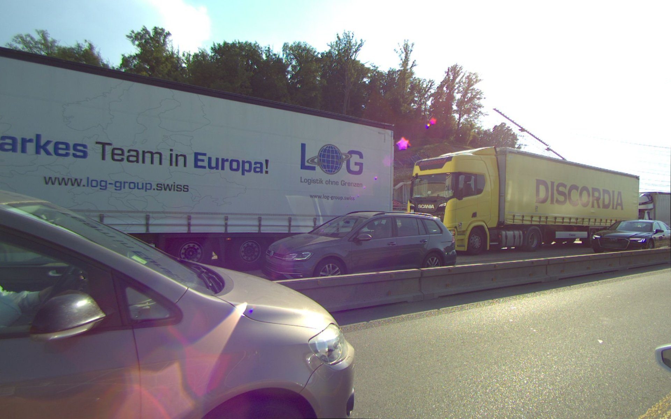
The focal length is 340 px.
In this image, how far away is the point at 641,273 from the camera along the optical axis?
8.98m

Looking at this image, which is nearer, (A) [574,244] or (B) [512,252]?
(B) [512,252]

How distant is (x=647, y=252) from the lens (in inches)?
457

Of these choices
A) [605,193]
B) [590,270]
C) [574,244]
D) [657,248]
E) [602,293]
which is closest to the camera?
[602,293]

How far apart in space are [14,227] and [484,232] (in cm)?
1324

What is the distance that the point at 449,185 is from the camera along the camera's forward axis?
14.6 meters

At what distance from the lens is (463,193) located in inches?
484

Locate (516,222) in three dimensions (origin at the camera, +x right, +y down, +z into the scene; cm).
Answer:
(773, 46, 1491)

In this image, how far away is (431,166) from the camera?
1285 cm

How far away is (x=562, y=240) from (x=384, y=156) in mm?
15642

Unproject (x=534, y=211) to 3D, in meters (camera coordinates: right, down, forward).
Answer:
(8.46, -0.03, 14.84)

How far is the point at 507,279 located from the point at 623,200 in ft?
59.5

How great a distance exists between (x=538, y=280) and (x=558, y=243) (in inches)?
482

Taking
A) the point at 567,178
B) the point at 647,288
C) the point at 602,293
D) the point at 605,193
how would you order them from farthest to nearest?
the point at 605,193 → the point at 567,178 → the point at 647,288 → the point at 602,293

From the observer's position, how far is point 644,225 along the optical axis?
15.2 metres

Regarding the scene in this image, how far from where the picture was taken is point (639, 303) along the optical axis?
5988 millimetres

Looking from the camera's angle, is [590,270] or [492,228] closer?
[590,270]

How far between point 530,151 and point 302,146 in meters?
10.7

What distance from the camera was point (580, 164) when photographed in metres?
17.0

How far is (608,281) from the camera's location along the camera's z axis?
7932 mm

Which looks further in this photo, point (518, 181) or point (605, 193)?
point (605, 193)

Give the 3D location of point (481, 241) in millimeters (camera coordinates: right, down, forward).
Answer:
(5479, 1067, 13113)

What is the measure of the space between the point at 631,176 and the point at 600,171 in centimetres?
425
